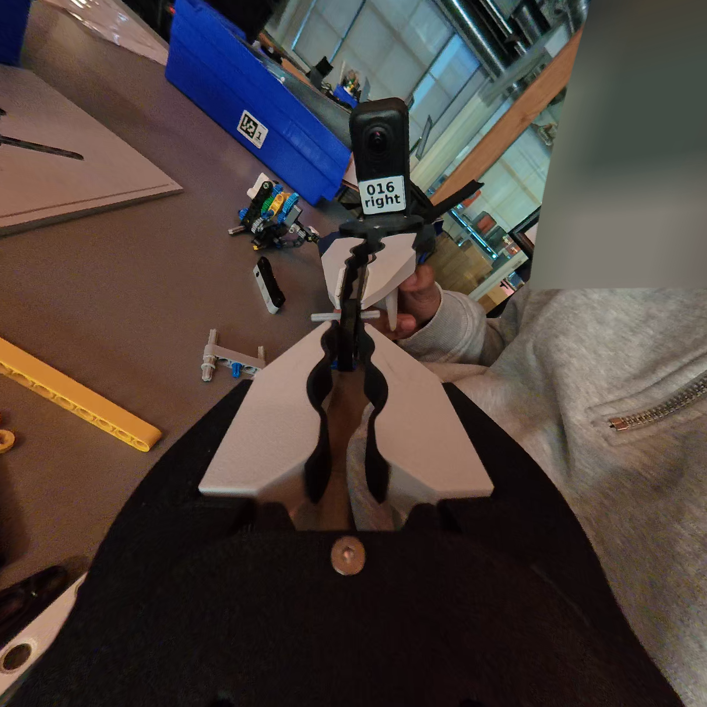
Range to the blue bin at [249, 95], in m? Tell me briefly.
The blue bin at [249, 95] lies at roughly 0.420 m from the camera.
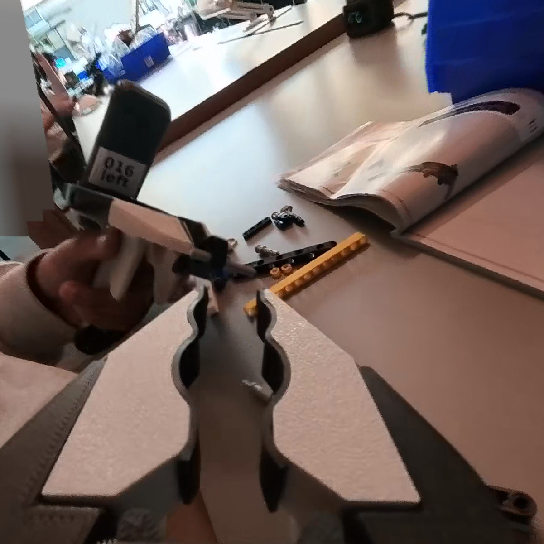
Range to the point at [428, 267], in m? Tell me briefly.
The point at [428, 267] lies at roughly 0.240 m from the camera.
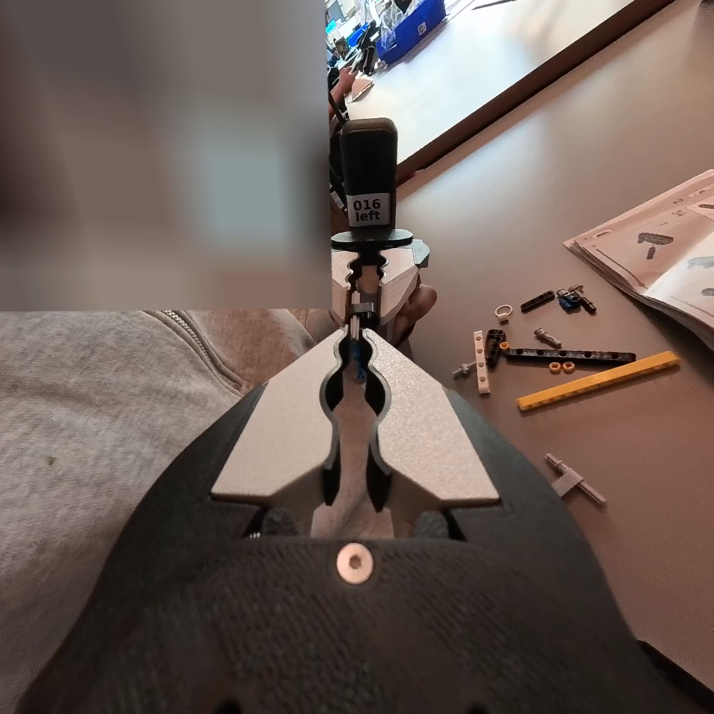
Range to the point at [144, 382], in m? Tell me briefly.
The point at [144, 382] lies at roughly 0.180 m from the camera.
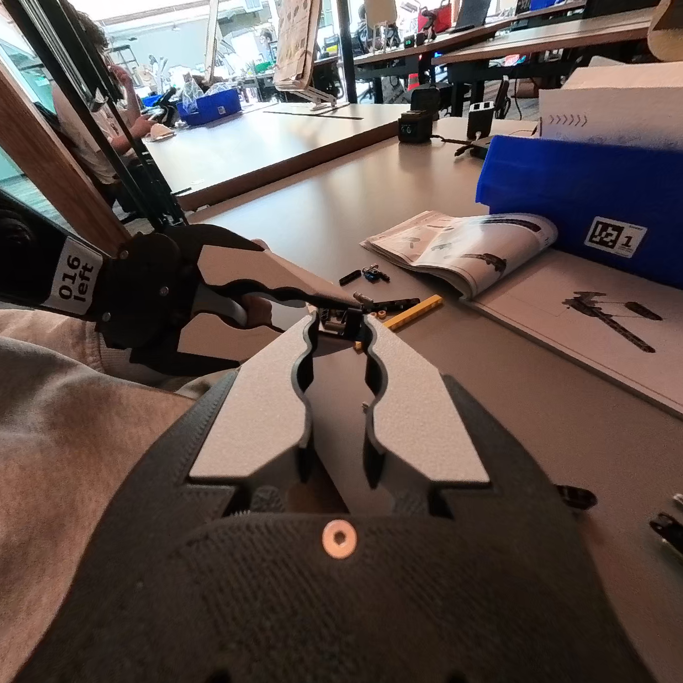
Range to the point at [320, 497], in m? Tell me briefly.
The point at [320, 497] lies at roughly 0.187 m from the camera.
